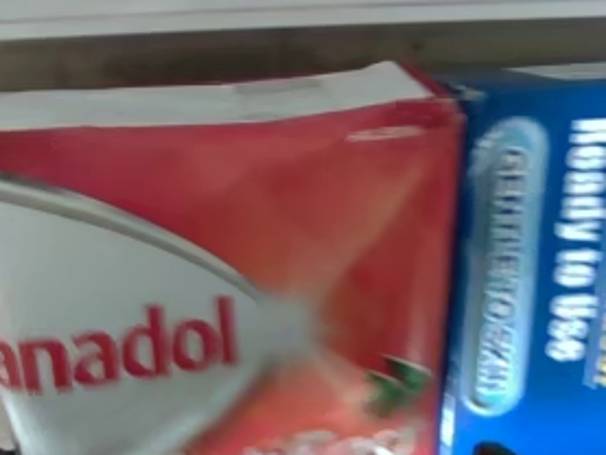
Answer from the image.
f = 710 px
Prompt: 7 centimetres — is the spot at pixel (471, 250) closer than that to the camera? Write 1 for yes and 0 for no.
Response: 0

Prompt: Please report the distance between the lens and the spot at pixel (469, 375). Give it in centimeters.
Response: 10.8 centimetres from the camera.

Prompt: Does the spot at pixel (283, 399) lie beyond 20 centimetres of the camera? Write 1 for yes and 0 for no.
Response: 0

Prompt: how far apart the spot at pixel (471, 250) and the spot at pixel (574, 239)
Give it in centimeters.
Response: Just about 1.5 centimetres.

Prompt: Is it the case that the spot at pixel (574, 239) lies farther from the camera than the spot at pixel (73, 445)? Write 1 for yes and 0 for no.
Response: 1

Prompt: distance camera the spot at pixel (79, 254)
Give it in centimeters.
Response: Somewhere near 7.5 centimetres.

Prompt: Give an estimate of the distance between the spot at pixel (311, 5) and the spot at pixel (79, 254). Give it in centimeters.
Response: They're about 6.7 centimetres apart.

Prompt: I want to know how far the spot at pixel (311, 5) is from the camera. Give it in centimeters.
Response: Looks like 12.1 centimetres.

